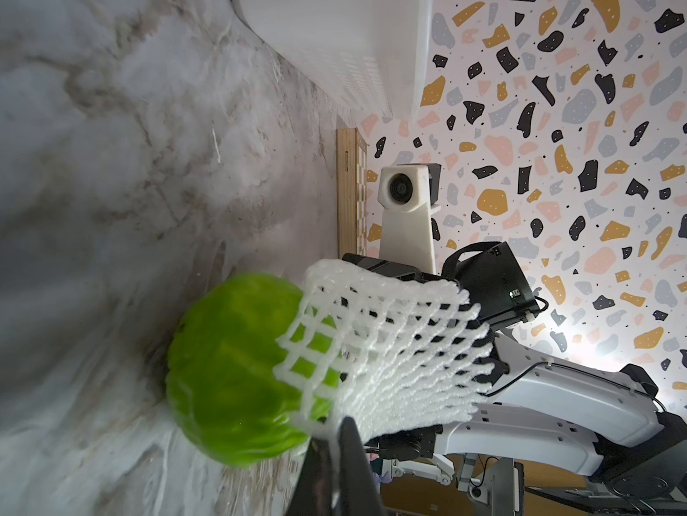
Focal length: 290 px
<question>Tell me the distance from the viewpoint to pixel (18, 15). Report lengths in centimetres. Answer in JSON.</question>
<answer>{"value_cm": 7.3}</answer>
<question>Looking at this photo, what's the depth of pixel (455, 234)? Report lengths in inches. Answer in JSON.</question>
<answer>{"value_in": 26.1}</answer>
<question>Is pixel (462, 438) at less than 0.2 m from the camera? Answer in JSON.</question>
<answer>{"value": false}</answer>
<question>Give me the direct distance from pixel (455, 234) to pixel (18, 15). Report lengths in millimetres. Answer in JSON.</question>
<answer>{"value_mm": 678}</answer>
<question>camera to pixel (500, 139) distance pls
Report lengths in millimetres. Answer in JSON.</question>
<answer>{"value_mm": 607}</answer>
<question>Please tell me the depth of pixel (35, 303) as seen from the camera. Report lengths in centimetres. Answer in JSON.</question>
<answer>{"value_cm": 7.5}</answer>
